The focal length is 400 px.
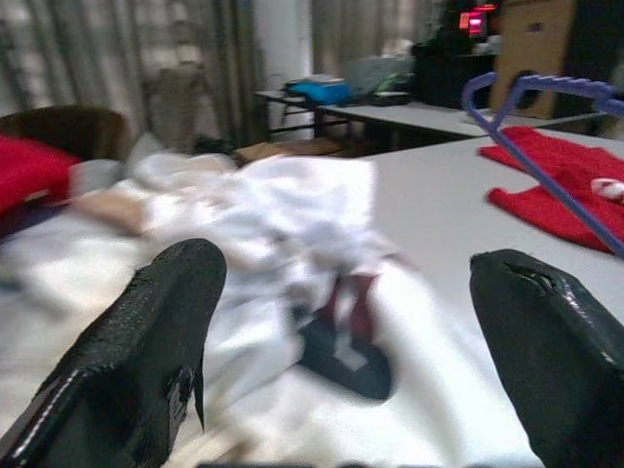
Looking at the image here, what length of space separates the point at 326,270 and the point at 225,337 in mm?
81

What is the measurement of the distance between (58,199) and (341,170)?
177 mm

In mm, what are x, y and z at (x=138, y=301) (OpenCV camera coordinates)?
(-30, 11, 67)

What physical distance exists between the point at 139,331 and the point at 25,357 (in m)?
0.117

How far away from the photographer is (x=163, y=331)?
0.067 metres

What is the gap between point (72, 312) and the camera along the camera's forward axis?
0.159 metres

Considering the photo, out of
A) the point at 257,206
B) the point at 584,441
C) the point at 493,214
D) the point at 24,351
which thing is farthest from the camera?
the point at 493,214

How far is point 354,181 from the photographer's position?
10.29 inches

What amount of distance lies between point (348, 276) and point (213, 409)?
0.102 meters

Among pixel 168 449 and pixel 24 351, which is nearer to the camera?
pixel 168 449

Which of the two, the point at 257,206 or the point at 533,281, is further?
the point at 257,206

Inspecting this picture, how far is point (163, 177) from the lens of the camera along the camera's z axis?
29.2cm

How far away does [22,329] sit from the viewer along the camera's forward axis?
0.497 ft

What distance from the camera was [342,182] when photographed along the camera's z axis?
0.840 ft

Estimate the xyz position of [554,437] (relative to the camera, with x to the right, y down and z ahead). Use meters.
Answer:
(0.043, 0.036, 0.070)

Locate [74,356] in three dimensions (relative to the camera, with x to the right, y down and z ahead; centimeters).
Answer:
(-3.5, 1.8, 5.8)

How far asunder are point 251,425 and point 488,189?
564mm

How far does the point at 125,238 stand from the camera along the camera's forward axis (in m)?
0.202

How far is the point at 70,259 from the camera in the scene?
0.601ft

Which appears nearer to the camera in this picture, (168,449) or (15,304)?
(168,449)

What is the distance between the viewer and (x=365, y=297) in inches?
8.10

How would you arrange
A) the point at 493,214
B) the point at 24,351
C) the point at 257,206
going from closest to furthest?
the point at 24,351 < the point at 257,206 < the point at 493,214

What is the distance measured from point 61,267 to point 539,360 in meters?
0.188
